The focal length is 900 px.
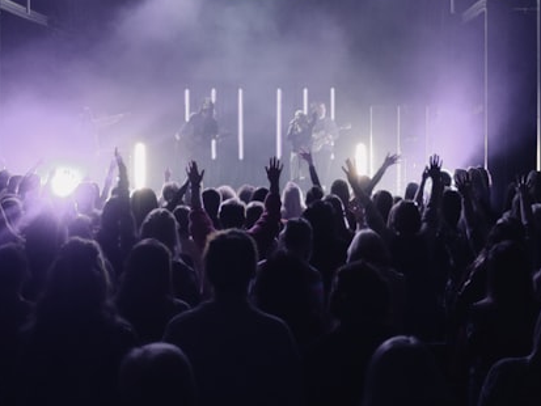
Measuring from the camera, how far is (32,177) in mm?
8461

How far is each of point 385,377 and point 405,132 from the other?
17.5 m

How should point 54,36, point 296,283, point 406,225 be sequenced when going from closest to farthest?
point 296,283
point 406,225
point 54,36

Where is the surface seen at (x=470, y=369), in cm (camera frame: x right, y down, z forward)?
(81, 68, 373)

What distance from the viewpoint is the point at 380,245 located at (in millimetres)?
4445

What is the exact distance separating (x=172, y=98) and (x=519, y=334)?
55.2 feet

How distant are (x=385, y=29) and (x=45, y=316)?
54.9ft

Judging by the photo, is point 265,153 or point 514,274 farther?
point 265,153

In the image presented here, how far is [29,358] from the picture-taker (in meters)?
2.95

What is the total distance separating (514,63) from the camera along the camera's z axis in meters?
15.3

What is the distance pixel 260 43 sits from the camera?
765 inches

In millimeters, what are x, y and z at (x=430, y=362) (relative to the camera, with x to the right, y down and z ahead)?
(363, 361, 2085)

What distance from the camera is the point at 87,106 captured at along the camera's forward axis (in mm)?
18759

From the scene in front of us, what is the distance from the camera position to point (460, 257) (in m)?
5.70

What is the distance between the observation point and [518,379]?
2758 millimetres

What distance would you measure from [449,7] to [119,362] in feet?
49.2

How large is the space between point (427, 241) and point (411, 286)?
307 mm

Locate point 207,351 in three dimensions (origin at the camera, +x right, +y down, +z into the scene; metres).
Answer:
(-0.21, 0.50, 3.05)

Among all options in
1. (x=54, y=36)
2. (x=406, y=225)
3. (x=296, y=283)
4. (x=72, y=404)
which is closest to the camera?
(x=72, y=404)

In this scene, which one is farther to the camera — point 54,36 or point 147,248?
point 54,36

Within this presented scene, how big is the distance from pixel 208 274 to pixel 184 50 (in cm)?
1667

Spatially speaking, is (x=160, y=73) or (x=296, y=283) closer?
(x=296, y=283)

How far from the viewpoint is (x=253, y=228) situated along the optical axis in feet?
19.0
